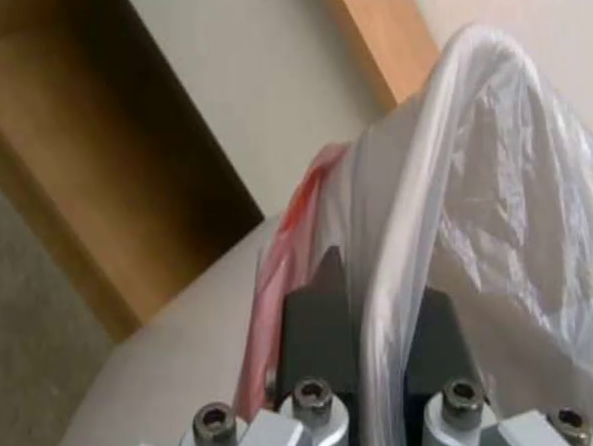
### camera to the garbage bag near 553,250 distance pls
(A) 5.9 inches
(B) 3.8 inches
(A)

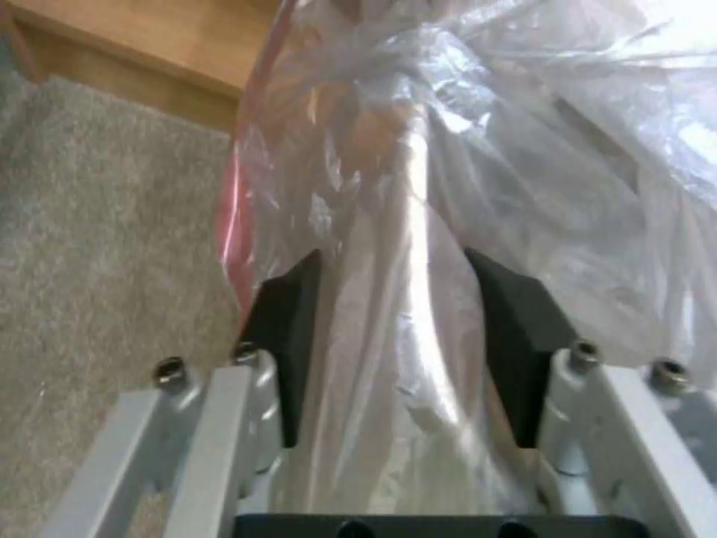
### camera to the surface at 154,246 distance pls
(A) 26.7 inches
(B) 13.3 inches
(B)

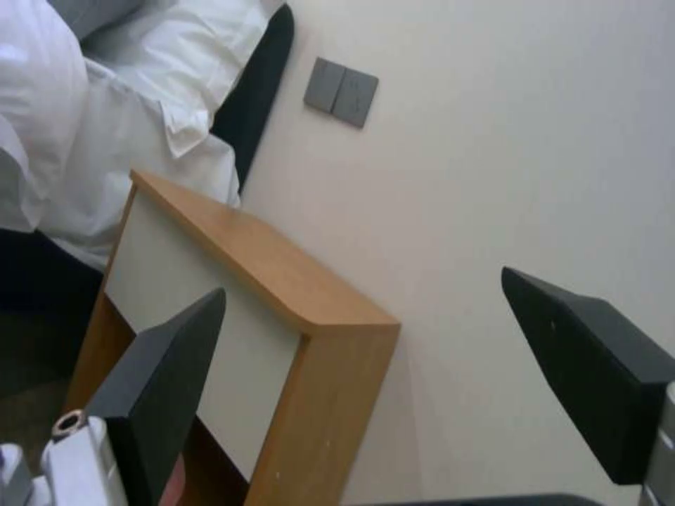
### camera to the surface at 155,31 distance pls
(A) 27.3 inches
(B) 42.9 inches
(A)

